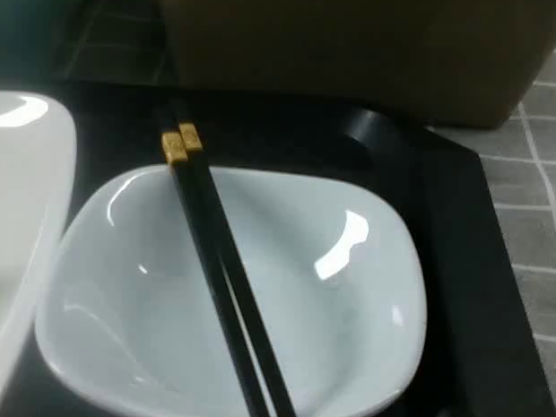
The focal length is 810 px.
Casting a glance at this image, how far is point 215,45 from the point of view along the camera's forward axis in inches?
15.32

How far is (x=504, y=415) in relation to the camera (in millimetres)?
251

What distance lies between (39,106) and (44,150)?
23mm

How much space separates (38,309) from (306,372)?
0.093m

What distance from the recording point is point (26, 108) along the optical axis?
36.1cm

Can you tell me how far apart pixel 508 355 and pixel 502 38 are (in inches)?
6.31

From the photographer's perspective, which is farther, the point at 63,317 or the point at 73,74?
the point at 73,74

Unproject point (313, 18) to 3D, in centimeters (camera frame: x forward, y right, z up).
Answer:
(36.8, 1.6, 8.4)

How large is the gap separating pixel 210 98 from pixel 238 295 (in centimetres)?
17.3

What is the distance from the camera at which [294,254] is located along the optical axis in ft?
1.024

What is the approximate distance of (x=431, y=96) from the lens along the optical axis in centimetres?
40.2

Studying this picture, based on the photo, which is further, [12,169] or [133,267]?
[12,169]

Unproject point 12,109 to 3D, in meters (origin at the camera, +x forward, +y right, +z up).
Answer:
(0.361, -0.118, 0.044)

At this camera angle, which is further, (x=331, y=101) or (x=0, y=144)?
(x=331, y=101)

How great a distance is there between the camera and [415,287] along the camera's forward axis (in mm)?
283

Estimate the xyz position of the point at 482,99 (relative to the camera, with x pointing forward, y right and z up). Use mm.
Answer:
(402, 99, 53)

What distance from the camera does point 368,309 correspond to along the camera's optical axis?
28.3 cm

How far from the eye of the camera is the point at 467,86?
39.6 cm

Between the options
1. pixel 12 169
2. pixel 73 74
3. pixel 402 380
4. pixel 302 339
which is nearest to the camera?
pixel 402 380

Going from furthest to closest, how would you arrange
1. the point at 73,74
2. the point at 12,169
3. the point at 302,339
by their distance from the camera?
the point at 73,74
the point at 12,169
the point at 302,339

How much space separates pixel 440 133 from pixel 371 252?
136 millimetres

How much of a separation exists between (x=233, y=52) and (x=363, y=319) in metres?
0.165

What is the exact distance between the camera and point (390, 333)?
26.9 centimetres
